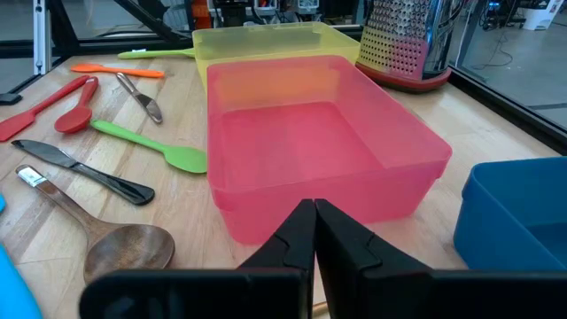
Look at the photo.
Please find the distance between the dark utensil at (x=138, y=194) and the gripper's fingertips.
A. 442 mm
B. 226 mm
B
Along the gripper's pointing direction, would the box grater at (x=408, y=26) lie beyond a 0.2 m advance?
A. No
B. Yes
B
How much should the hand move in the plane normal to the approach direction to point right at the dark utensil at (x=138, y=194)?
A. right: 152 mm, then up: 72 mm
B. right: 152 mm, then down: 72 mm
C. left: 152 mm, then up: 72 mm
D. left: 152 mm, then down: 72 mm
D
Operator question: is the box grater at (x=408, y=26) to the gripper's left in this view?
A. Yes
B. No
B
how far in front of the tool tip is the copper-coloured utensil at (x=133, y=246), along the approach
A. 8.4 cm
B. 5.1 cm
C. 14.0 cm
A
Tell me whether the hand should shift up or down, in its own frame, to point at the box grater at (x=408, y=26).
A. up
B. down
A
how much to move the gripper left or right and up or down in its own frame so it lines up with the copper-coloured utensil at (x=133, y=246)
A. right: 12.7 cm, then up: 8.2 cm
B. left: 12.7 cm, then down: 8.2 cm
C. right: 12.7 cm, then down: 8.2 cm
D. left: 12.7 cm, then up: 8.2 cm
B
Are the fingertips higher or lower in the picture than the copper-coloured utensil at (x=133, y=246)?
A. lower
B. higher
B
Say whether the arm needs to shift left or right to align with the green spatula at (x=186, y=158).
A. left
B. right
A
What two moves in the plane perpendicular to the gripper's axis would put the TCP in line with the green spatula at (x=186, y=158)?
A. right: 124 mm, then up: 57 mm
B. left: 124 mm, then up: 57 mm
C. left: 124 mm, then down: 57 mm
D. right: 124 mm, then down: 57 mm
C
